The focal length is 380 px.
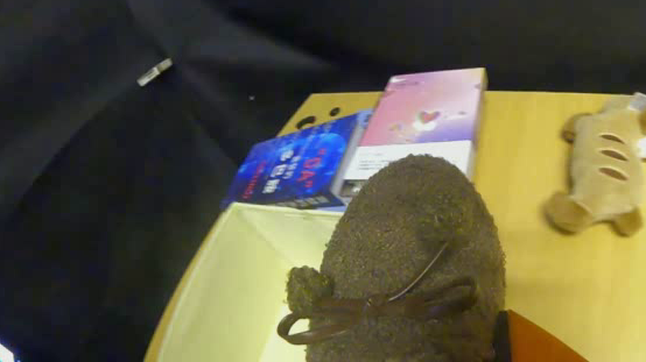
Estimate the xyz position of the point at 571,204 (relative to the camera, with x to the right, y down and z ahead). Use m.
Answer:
(0.267, 0.033, 0.352)

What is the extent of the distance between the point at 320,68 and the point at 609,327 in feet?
2.682

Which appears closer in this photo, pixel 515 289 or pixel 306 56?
pixel 515 289

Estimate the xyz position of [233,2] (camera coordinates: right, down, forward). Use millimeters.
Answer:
(-257, -456, 811)

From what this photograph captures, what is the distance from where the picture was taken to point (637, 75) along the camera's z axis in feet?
1.629

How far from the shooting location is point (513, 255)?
40.2cm

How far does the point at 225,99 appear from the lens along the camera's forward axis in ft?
3.458

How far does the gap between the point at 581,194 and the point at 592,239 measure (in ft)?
0.228

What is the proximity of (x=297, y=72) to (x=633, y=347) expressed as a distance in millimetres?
914

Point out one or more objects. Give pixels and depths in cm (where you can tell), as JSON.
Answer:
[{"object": "brown fuzzy shoe", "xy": [411, 276]}, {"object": "open storage box", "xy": [224, 311], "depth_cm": 40.7}, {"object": "bow", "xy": [370, 307]}, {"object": "tan plush toy", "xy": [606, 165], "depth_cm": 34.3}]

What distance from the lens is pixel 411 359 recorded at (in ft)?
0.334

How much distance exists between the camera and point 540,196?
1.432 ft

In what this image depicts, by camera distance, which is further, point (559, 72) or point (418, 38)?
point (418, 38)

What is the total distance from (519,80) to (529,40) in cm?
10.7

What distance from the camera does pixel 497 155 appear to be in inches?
20.56

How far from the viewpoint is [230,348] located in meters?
0.408

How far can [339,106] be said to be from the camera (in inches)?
32.79

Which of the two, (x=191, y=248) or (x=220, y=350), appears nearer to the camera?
(x=220, y=350)
